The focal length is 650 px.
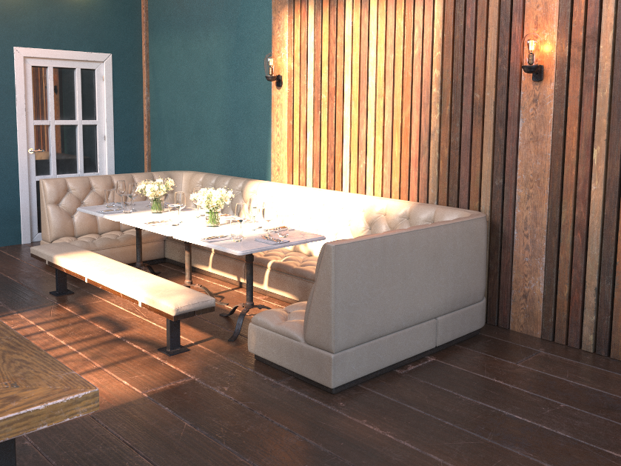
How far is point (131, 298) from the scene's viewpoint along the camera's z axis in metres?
4.41

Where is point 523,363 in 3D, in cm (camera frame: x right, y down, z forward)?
(135, 82, 418)

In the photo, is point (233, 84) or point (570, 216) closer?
point (570, 216)

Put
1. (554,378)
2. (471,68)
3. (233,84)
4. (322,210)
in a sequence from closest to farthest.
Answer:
(554,378)
(471,68)
(322,210)
(233,84)

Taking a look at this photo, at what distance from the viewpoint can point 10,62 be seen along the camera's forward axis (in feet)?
23.6

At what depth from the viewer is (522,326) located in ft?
15.5

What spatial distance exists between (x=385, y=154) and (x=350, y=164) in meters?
0.44

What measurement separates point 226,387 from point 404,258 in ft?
4.18

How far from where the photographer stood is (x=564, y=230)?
4372 millimetres

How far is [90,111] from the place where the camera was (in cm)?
796

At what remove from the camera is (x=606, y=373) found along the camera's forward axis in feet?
13.2

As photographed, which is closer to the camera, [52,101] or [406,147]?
[406,147]

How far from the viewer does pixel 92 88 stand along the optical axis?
26.0 ft

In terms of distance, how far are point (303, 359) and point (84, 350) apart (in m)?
1.53

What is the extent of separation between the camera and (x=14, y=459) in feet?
4.73

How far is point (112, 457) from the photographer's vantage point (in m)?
3.08

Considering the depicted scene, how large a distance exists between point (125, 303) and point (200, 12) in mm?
3588

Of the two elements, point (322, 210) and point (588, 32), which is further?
point (322, 210)

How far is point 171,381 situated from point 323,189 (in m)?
2.55

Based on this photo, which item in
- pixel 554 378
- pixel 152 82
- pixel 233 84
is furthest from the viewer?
pixel 152 82

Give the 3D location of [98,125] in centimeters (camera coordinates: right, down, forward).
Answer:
(-259, -131, 802)

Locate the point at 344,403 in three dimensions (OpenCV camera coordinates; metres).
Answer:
(0.19, 0.92, 3.62)

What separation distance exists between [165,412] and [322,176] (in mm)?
3044
